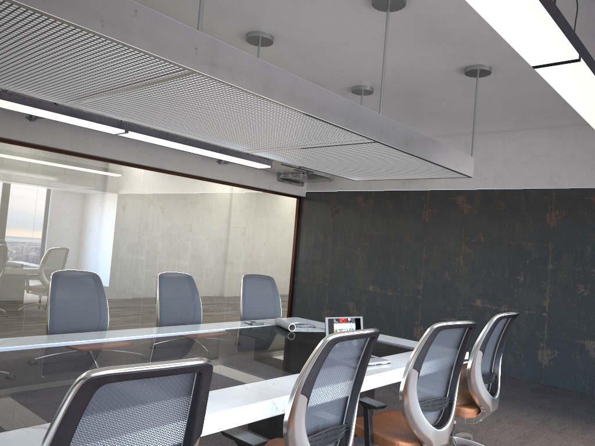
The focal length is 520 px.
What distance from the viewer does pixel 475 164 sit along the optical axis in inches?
295

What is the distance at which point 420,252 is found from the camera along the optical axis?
7952 millimetres

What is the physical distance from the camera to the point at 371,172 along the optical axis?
5.23 m

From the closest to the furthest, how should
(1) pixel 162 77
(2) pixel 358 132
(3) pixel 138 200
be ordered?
(1) pixel 162 77 < (2) pixel 358 132 < (3) pixel 138 200

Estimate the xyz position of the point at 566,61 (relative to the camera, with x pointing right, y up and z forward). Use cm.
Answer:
(124, 74, 238)

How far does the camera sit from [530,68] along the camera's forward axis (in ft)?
15.9

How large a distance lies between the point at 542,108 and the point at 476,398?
390 centimetres

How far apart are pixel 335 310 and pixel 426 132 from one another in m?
3.38

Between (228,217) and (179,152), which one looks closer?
(179,152)

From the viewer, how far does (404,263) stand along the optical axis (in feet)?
26.6

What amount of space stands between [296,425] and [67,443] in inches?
42.1

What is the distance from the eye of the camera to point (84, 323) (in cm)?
401

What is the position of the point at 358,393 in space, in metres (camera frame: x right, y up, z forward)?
(0.29, -0.81, 2.46)

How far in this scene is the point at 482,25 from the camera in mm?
4045

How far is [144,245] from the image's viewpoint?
23.7ft

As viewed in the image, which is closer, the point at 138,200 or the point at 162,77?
the point at 162,77

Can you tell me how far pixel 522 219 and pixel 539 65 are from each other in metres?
4.98

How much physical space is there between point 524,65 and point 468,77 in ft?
1.90

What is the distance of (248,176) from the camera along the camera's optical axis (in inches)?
335

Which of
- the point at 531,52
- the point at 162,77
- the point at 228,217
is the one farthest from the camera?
the point at 228,217

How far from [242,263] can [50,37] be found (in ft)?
21.5

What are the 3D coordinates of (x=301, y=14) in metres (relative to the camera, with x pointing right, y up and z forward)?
(0.03, 1.67, 4.11)

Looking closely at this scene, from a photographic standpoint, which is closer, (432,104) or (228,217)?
(432,104)
